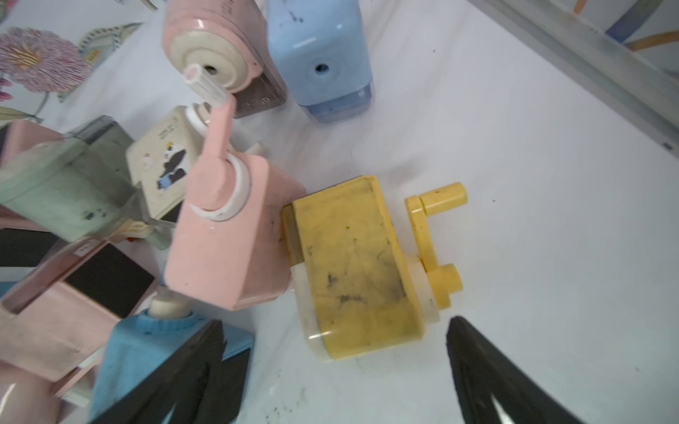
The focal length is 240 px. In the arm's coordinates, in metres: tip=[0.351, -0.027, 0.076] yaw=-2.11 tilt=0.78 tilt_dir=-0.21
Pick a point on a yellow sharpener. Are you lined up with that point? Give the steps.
Yellow sharpener: at (353, 264)
Spot straight below the gripper: (344, 328)
Error right in the image ≈ 0.006 m
Error up in the image ≈ 0.028 m
Image right, in the arm's axes = (cos(yaw), sin(yaw)) = (cos(-2.11), sin(-2.11)) = (-0.513, -0.858)
Image up, in the arm's axes = (-sin(yaw), cos(yaw)) = (0.858, -0.513)
Move = error right × image right + error up × image up = 0.006 × (-0.513, -0.858) + 0.028 × (0.858, -0.513) = (0.021, -0.020) m
Goal = tip + move = (0.351, -0.027) + (0.021, -0.020) = (0.372, -0.047) m
Length of the move = √(0.021² + (-0.020)²) = 0.029 m
Lined up (within 0.02 m)? 0.029 ≥ 0.02, so no
